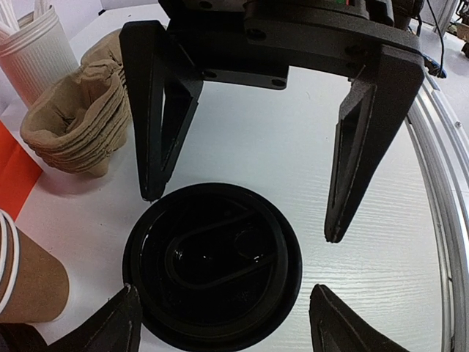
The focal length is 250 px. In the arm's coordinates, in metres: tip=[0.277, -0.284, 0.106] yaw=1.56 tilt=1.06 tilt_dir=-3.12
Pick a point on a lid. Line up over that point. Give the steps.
Lid: at (212, 257)
Going straight down, the gripper lands at: (227, 301)
Error right in the picture ≈ -0.006 m
Error up in the picture ≈ 0.020 m
Picture right, in the arm's axes = (cos(yaw), sin(yaw)) = (cos(1.56), sin(1.56)) = (0.011, 1.000)
Picture up, in the arm's axes = (-sin(yaw), cos(yaw)) = (-1.000, 0.011)
Move = error right × picture right + error up × picture up = -0.006 × (0.011, 1.000) + 0.020 × (-1.000, 0.011) = (-0.020, -0.006) m
Goal = tip + move = (0.277, -0.284) + (-0.020, -0.006) = (0.257, -0.290) m
Distance to move = √((-0.020)² + (-0.006)²) = 0.021 m
Already lined up (within 0.02 m)? 0.021 ≥ 0.02, so no
